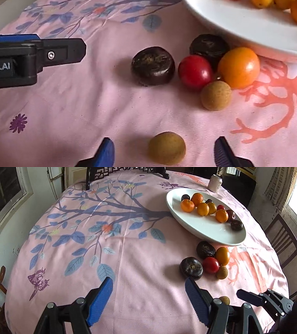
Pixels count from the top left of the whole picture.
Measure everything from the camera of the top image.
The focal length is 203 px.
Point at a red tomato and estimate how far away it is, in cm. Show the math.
Location: (196, 71)
Edges: (182, 83), (208, 60)
Span in pixels = sqrt((208 - 182)^2 + (83 - 60)^2) = 35 px
True span ≈ 2.9 cm
Depth = focal length * true span / span in pixels = 203 * 2.9 / 35 = 16.8 cm
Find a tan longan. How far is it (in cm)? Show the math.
Location: (216, 96)
Edges: (200, 95), (231, 95)
Span in pixels = 231 - 200 = 31 px
True span ≈ 2.5 cm
Depth = focal length * true span / span in pixels = 203 * 2.5 / 31 = 16.4 cm
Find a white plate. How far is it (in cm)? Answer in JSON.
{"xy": [233, 19], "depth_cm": 23.5}
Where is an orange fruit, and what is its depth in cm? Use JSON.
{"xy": [238, 67], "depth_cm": 15.6}
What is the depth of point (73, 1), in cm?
36.5
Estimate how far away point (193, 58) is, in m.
0.171
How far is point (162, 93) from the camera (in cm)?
18.2
